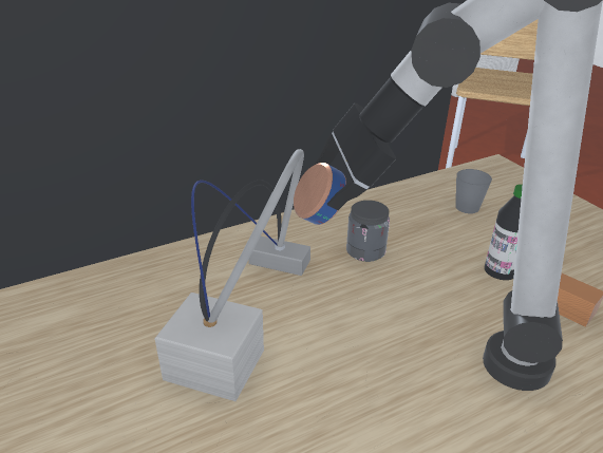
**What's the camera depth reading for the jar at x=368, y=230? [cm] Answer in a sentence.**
The jar at x=368, y=230 sits 104.9 cm from the camera.

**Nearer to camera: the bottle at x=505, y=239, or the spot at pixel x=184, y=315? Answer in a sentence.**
Comparing how far the bottle at x=505, y=239 and the spot at pixel x=184, y=315 are from the camera, the nearer is the spot at pixel x=184, y=315.

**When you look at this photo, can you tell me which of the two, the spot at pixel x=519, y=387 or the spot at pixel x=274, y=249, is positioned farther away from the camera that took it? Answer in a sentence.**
Of the pair the spot at pixel x=519, y=387 and the spot at pixel x=274, y=249, the one farther out is the spot at pixel x=274, y=249.

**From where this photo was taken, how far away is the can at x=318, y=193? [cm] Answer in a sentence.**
In this image, the depth of the can at x=318, y=193 is roughly 76.9 cm.

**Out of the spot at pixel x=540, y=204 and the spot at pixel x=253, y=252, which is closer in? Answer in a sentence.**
Comparing the spot at pixel x=540, y=204 with the spot at pixel x=253, y=252, the nearer to the camera is the spot at pixel x=540, y=204.

